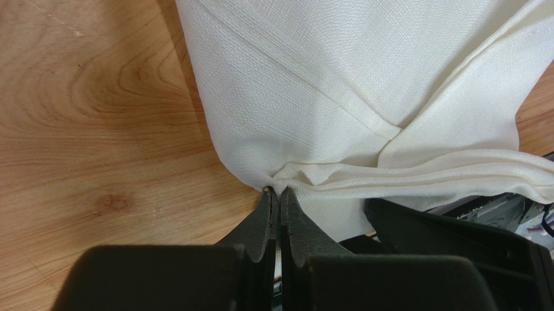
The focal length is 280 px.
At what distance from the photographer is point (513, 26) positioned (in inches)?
6.36

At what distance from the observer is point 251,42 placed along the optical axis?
107 millimetres

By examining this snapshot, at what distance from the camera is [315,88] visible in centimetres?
13.0

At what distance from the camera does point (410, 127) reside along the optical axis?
0.17 metres

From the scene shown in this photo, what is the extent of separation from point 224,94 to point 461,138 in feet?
0.56

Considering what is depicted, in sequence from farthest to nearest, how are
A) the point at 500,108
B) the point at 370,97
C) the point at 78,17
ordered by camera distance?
the point at 500,108 → the point at 370,97 → the point at 78,17

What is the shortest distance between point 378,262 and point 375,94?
0.432 feet

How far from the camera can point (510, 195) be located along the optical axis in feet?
1.05

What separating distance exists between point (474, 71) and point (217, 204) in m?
0.17

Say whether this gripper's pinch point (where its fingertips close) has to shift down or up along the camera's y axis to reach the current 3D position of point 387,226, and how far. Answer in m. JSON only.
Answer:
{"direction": "down", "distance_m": 0.019}

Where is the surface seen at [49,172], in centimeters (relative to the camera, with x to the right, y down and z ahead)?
(-8.6, 0.5, 10.4)

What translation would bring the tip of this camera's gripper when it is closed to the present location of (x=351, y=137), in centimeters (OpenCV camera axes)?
(4.0, -3.1, 0.7)

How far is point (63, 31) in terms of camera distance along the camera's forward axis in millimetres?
84

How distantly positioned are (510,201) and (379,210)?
278mm

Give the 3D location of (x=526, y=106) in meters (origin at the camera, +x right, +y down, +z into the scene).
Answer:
(0.204, -0.043, 0.230)

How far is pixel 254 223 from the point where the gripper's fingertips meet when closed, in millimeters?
56

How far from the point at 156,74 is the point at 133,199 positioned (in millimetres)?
58

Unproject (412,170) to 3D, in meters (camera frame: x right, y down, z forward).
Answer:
(0.084, 0.008, 0.178)

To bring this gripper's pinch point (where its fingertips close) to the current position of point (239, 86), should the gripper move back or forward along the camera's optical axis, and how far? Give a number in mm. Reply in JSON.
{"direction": "back", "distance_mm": 36}

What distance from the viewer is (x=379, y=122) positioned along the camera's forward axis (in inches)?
6.27

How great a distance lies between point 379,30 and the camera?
129 millimetres

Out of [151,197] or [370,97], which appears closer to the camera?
[151,197]

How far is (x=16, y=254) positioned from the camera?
4.57 inches

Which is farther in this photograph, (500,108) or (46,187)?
(500,108)

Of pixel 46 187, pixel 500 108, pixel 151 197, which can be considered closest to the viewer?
pixel 46 187

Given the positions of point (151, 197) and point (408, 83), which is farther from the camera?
point (408, 83)

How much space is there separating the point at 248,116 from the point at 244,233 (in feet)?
0.18
